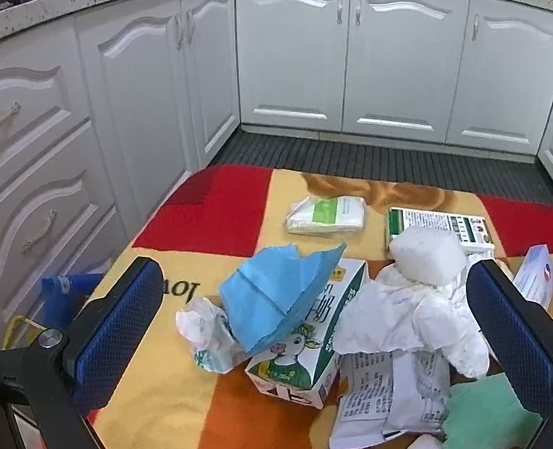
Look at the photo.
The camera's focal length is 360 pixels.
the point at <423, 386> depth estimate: 21 cm.
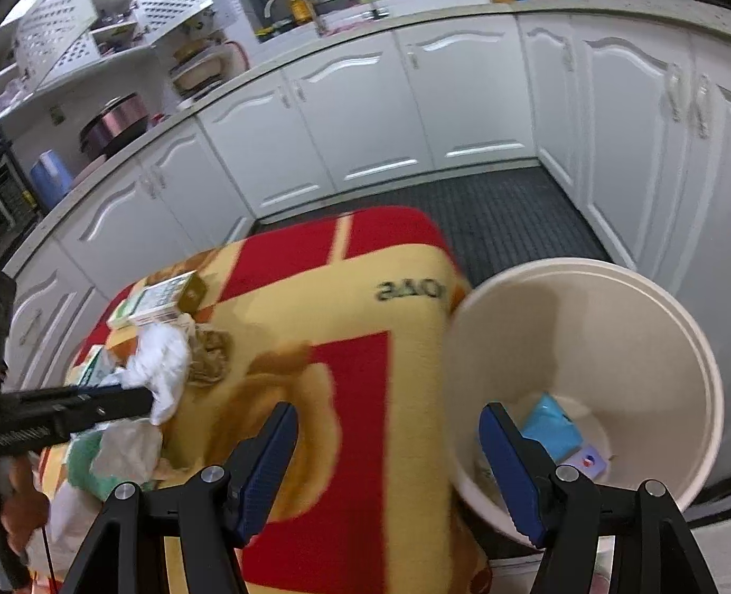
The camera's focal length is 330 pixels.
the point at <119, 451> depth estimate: 15 cm.
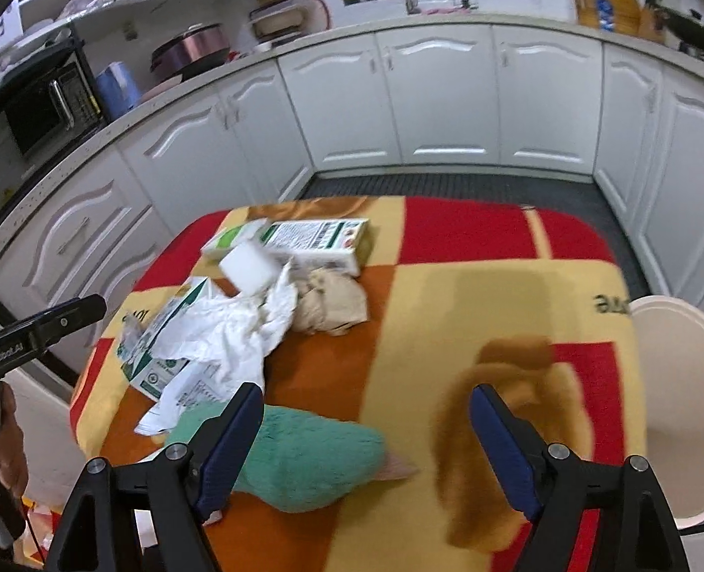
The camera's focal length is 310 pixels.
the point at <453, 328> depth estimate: 21 cm.
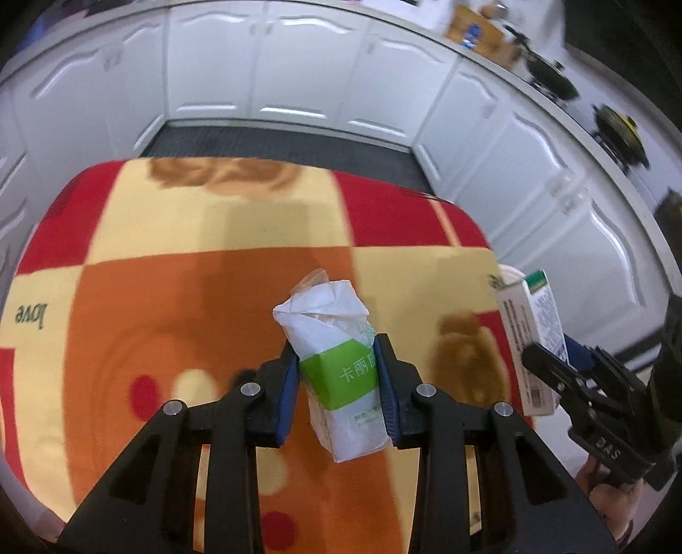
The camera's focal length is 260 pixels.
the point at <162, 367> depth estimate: 14 cm.
